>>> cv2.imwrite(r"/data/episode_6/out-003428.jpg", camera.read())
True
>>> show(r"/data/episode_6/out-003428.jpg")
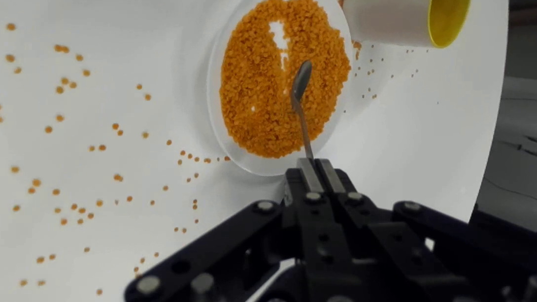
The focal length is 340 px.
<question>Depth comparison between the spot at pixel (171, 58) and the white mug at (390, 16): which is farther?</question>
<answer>the white mug at (390, 16)</answer>
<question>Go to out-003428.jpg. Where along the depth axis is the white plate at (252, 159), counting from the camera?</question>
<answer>approximately 12.8 inches</answer>
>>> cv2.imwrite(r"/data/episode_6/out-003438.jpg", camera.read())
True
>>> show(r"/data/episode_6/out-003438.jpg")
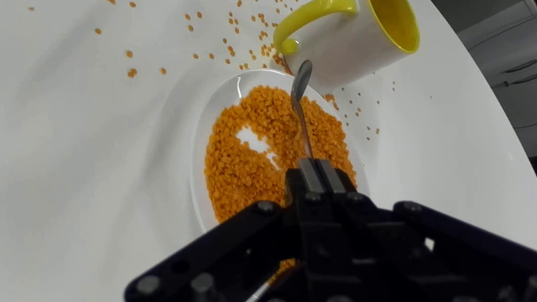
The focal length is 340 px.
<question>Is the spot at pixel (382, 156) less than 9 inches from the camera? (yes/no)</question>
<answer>no</answer>
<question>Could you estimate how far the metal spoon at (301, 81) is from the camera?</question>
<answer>approximately 9.8 inches</answer>
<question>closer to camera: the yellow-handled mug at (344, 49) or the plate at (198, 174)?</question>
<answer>the plate</answer>
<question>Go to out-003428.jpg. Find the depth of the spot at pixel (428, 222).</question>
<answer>approximately 4.6 inches</answer>
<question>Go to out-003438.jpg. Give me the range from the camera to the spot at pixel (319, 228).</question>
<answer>approximately 4.0 inches</answer>
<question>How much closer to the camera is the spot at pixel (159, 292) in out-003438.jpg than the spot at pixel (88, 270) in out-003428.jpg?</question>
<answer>7.0 inches</answer>
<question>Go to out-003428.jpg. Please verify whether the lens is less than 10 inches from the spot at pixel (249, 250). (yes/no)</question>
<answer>yes</answer>
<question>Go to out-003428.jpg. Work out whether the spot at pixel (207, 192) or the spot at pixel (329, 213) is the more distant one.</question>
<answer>the spot at pixel (207, 192)</answer>
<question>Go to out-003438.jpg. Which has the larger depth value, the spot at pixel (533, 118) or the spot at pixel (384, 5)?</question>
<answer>the spot at pixel (533, 118)</answer>
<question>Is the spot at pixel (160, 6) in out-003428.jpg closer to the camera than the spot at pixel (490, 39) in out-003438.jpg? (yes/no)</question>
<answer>yes</answer>
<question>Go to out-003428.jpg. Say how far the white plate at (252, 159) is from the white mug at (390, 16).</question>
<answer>approximately 7.5 inches</answer>
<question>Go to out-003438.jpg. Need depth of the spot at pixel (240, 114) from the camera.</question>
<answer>approximately 10.3 inches</answer>
